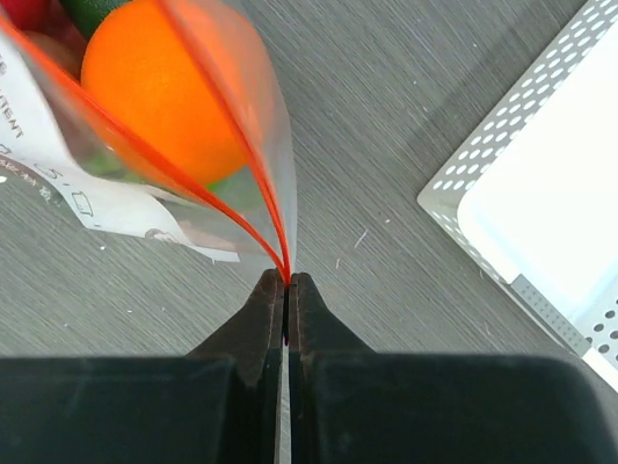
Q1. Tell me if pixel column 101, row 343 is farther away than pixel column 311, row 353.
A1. Yes

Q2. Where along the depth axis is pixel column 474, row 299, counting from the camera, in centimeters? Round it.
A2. 38 cm

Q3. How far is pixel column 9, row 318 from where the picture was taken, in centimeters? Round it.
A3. 31 cm

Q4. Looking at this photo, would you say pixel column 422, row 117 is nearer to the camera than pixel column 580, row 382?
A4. No

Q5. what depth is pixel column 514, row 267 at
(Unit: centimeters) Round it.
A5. 29 cm

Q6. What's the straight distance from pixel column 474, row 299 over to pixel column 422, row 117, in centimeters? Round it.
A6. 16 cm

